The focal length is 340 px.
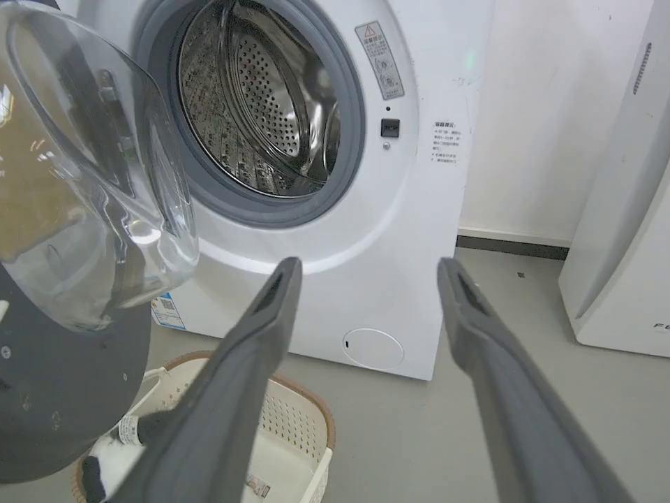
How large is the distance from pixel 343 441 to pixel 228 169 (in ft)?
1.715

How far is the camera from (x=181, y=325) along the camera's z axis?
766mm

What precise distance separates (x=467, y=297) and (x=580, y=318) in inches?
29.92

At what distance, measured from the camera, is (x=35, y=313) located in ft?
0.732

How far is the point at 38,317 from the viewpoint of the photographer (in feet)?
0.737

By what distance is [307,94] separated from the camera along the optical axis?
78.5cm

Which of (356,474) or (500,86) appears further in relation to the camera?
(500,86)

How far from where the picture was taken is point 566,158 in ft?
2.565

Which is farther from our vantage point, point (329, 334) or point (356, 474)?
point (329, 334)

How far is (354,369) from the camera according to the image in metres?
0.694

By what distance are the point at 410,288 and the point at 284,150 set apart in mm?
519

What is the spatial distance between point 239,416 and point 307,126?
0.832 m

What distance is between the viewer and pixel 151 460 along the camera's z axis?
0.059 meters

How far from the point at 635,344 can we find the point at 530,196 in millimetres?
415

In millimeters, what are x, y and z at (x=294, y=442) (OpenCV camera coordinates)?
(-65, 309, 561)

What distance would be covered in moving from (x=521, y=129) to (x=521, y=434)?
35.19 inches

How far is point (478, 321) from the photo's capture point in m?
0.084

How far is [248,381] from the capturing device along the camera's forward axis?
0.076 m

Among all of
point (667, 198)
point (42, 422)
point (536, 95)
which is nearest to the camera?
point (42, 422)

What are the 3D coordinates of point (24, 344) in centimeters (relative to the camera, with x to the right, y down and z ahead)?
(-18.3, 5.5, 21.1)

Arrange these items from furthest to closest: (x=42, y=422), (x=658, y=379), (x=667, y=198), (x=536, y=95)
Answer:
(x=536, y=95) > (x=658, y=379) > (x=667, y=198) > (x=42, y=422)

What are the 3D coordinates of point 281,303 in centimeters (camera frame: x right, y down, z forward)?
(-1.4, 1.4, 9.4)

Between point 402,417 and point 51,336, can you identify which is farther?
point 402,417
